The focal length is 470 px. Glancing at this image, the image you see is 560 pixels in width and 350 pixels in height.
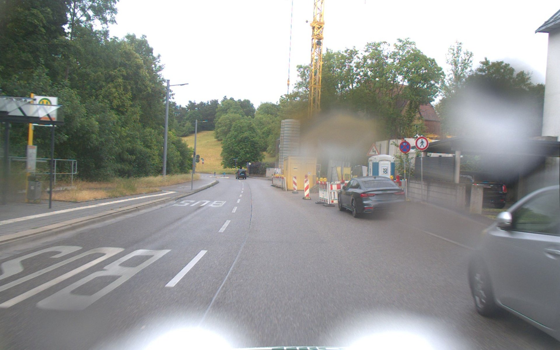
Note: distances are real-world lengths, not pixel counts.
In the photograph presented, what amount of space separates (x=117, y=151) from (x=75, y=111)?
768 cm

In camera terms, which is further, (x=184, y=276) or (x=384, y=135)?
(x=384, y=135)

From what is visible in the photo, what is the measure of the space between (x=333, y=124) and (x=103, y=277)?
49580mm

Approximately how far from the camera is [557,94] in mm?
22336

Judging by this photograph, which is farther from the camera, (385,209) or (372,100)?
(372,100)

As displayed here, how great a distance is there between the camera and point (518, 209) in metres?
4.80

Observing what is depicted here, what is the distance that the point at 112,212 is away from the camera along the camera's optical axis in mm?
14004

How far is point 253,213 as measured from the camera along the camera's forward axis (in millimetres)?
17777

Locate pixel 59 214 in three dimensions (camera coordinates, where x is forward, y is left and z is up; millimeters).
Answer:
(12608, 6023, -1085)

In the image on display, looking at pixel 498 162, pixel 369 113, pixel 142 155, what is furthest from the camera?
pixel 369 113

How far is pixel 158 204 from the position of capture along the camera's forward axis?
66.8 ft

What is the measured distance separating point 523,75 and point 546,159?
46620 mm

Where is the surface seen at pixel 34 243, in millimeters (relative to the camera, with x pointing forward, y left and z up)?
(9144, 4848, -1310)

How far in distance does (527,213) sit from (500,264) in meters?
0.61

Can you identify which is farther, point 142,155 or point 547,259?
point 142,155

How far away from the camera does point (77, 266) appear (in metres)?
7.34

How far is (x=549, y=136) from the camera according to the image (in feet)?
72.4

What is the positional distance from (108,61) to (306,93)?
113 feet

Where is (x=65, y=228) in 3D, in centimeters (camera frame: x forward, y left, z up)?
(1058, 493, -121)

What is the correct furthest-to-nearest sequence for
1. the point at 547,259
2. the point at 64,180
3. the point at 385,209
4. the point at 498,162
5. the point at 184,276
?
the point at 64,180, the point at 498,162, the point at 385,209, the point at 184,276, the point at 547,259

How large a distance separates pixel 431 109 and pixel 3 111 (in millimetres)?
65009

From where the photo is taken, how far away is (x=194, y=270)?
7353 mm

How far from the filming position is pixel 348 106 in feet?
177
